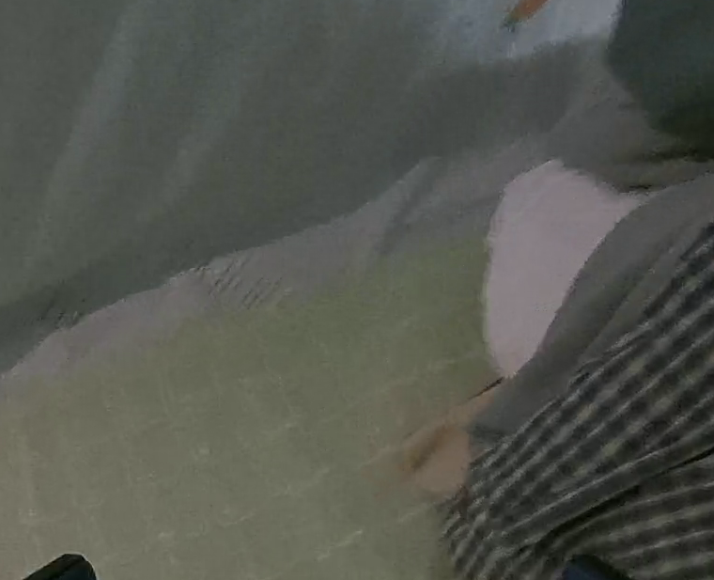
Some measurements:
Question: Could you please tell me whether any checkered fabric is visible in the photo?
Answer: Yes, there is checkered fabric in the photo.

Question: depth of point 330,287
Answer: About 516 mm.

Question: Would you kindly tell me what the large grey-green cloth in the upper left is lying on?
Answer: The grey-green cloth is lying on a pale green surface with a faint grid pattern.

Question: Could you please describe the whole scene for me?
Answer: The photo is dim and slightly blurry, showing a large grey-green cloth with a paler edge spread over a pale green surface with faint grid lines. On the right are a pale pinkish-white object, grey and checkered fabric, and part of what looks like a person's bare skin. A small orange shape with a touch of green is near the top, and dark tips show at the bottom edge.

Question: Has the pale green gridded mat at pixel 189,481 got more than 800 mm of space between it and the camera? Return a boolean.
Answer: False

